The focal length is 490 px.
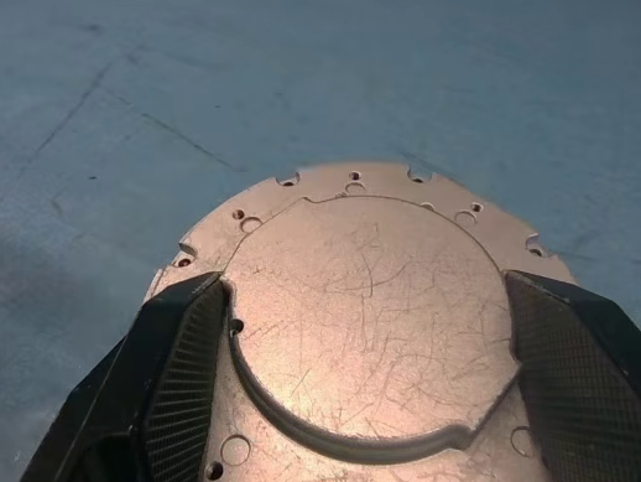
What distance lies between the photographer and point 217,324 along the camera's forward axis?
0.094 meters

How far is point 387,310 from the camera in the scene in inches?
3.75

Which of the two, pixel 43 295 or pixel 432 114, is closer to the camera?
pixel 43 295

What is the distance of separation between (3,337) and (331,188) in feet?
0.331

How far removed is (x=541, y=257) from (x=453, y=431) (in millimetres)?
46

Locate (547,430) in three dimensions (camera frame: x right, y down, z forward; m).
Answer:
(0.038, 0.032, 0.083)

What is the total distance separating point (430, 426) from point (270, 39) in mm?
221

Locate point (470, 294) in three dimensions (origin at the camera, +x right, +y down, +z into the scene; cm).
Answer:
(3.0, 1.1, 9.8)

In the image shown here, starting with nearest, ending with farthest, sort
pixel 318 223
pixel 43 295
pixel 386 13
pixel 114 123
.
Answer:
pixel 318 223 < pixel 43 295 < pixel 114 123 < pixel 386 13

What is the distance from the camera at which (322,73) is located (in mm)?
231

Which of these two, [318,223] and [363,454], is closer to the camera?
[363,454]

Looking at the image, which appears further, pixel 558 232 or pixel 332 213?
pixel 558 232

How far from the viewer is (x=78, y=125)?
19.6 cm

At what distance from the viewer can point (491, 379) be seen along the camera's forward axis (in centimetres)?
8.7

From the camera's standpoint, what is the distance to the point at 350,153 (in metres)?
0.195

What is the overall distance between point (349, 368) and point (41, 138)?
0.552 ft

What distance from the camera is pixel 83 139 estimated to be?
19.1 cm

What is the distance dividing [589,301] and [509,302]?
1.9 cm

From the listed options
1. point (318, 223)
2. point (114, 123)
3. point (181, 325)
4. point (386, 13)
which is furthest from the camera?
point (386, 13)

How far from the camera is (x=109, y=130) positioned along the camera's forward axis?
196 mm

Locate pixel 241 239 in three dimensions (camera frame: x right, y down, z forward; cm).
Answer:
(-1.8, 0.0, 11.2)

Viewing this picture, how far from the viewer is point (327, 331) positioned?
3.65 inches

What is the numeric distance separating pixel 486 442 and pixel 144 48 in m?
0.233
